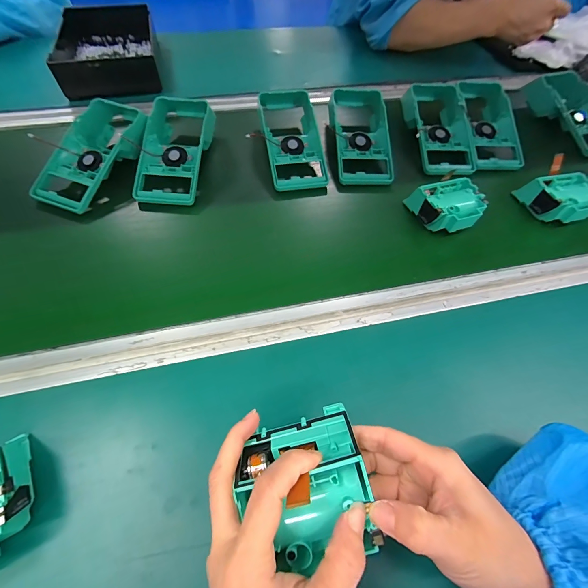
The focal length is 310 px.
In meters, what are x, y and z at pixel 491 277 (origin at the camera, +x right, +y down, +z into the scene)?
(0.236, -0.020, 0.370)

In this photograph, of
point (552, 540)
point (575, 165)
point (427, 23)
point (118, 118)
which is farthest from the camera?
point (427, 23)

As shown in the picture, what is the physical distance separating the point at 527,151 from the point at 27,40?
1068 millimetres

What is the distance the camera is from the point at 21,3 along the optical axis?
0.638m

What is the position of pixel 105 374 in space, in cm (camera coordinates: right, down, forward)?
(-17.5, 7.4, 28.7)

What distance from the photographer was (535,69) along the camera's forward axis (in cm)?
68.2

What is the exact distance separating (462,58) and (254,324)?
812 millimetres

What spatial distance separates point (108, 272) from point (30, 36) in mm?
1089

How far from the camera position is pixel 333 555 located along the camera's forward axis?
15.1 cm

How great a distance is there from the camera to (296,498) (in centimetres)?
15.5

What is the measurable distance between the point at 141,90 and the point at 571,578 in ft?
2.693

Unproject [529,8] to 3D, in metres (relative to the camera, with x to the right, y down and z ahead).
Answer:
(0.452, -0.548, 0.594)

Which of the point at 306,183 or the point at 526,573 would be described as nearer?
the point at 526,573

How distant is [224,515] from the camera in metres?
0.165

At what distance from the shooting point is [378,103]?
49.8cm

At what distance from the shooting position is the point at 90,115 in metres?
0.440

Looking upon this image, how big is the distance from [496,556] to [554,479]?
7.4 centimetres

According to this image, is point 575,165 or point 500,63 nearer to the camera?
point 575,165

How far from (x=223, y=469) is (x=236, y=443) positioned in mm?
16

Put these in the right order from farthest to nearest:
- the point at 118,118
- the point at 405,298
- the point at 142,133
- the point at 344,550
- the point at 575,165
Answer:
the point at 575,165 > the point at 118,118 > the point at 142,133 > the point at 405,298 > the point at 344,550

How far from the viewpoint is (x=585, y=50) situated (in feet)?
2.210

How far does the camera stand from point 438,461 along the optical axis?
0.597 ft
